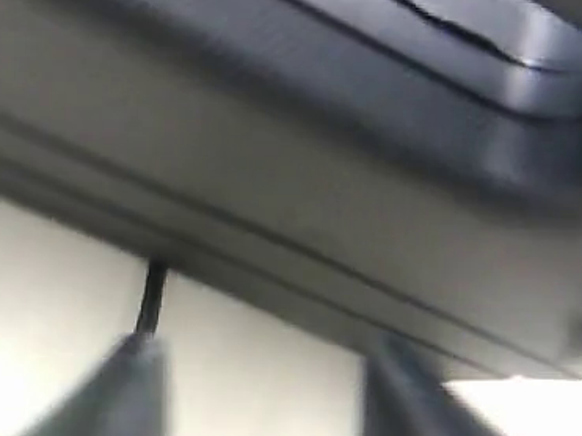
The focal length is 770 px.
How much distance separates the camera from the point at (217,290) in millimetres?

296 mm

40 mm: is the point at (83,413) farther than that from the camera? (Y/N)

Y

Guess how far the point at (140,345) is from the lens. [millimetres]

109 mm

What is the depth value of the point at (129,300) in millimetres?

280 mm

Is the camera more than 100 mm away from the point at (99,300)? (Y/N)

Y

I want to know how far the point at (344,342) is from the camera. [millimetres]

273 mm

